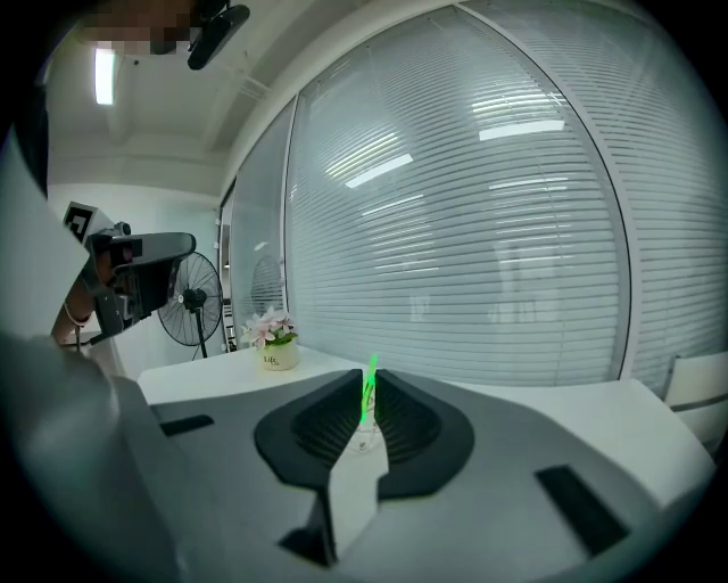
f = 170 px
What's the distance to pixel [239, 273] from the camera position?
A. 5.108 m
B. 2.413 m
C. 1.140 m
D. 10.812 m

C

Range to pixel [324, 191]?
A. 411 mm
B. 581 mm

B

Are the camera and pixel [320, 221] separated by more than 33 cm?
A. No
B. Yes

B

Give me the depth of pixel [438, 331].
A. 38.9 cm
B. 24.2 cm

A

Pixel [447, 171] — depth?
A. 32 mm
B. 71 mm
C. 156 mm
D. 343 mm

D

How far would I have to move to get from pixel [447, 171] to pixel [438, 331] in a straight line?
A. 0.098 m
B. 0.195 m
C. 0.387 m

C

